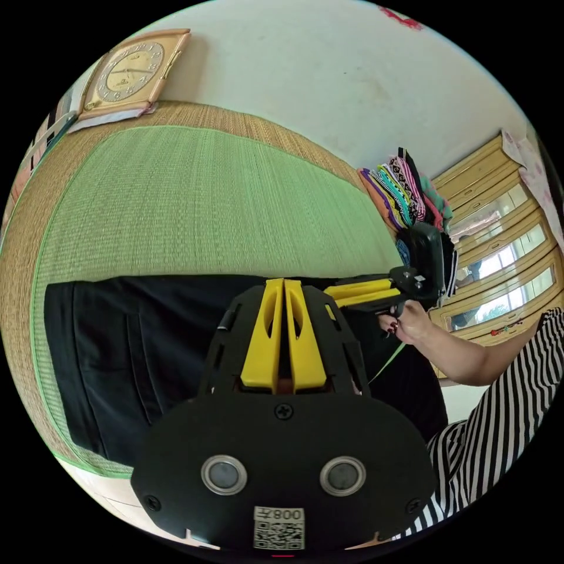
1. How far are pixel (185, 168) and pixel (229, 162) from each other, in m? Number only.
0.116
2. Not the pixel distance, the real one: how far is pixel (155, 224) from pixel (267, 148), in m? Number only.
0.438
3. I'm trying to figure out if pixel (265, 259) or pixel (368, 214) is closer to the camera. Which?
pixel (265, 259)
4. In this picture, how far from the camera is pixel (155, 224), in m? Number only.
0.205
